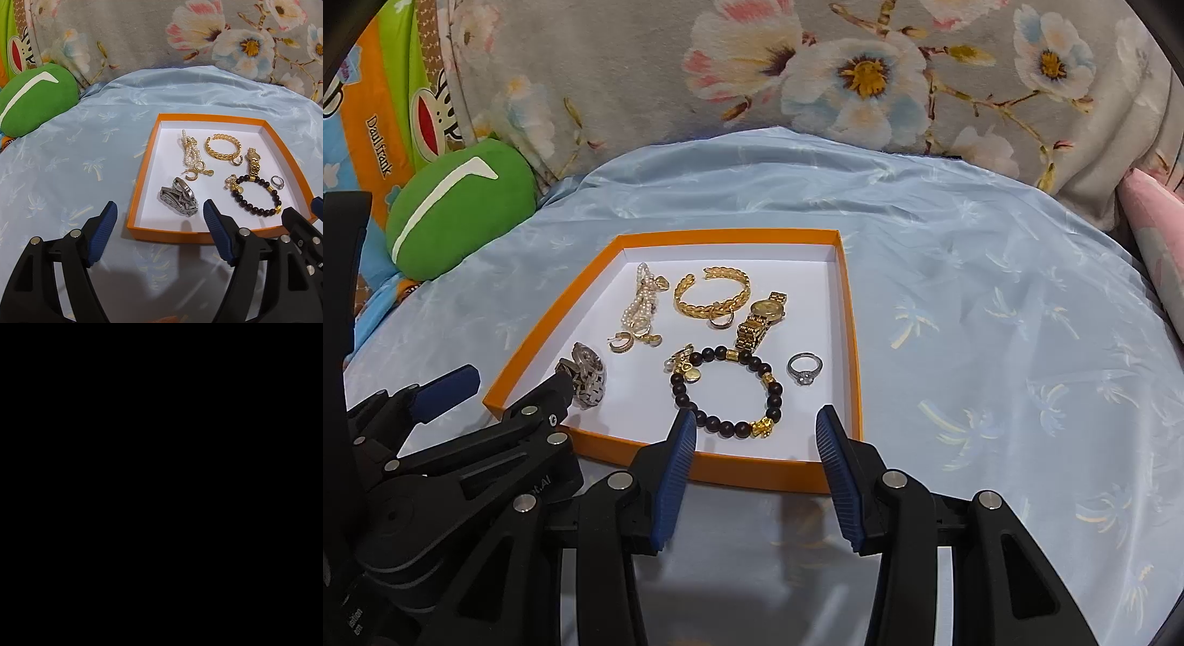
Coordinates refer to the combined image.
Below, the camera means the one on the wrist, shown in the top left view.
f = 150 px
So how far away from us is the orange tray at (x=144, y=174) in this picture (meters)? A rough figure will do. Format: JSON
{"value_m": 0.17}
Range to the braided gold cuff at (x=222, y=149) (meters)? A rough figure will do. Format: JSON
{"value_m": 0.23}
Work out how far the braided gold cuff at (x=222, y=149) is from point (x=75, y=115). Measure in meters. A rough figure will do. Format: JSON
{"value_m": 0.38}
What distance separates the green plush cushion at (x=35, y=104) from the camera (meters)? A rough figure will do. Format: JSON
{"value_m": 0.34}
Give me the range from the camera to the gold watch at (x=253, y=161). Measure in meters. A rough figure will do. Format: JSON
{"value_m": 0.19}
